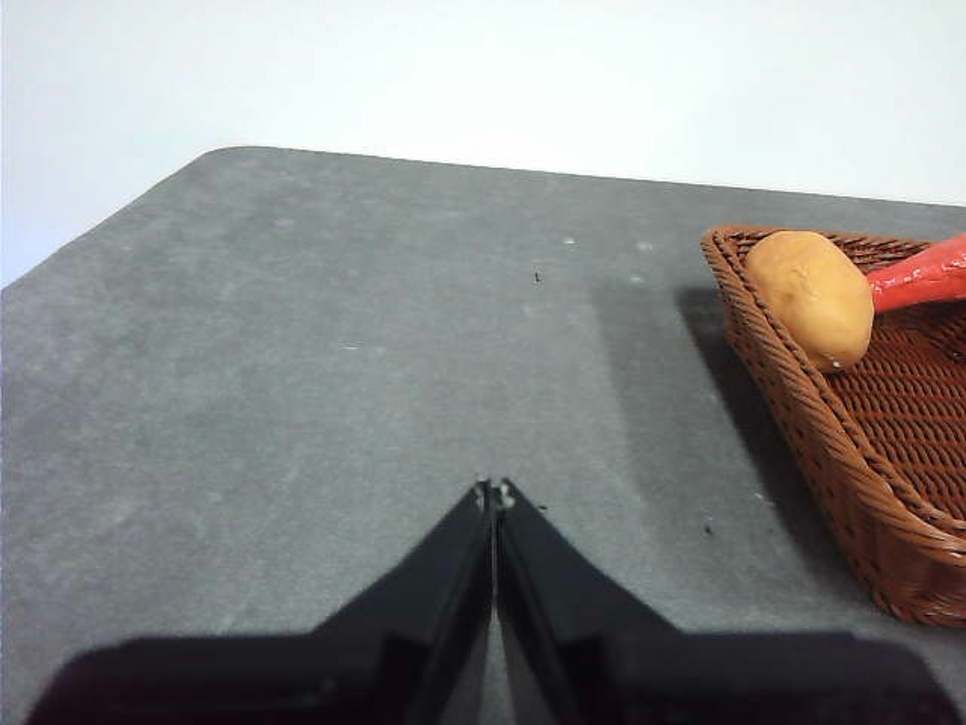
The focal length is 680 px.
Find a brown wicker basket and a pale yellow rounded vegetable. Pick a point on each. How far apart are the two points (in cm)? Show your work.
Brown wicker basket: pixel (903, 494), depth ≈ 23.2 cm
Pale yellow rounded vegetable: pixel (812, 287), depth ≈ 36.9 cm
Difference across the image ≈ 9.1 cm
Depth difference = 36.9 − 23.2 = 13.7 cm
Distance = √(difference across the image² + depth difference²) = √(9.1² + 13.7²) = 16.4 cm
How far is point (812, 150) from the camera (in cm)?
72.3
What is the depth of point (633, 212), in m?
0.654
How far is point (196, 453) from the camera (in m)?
0.317
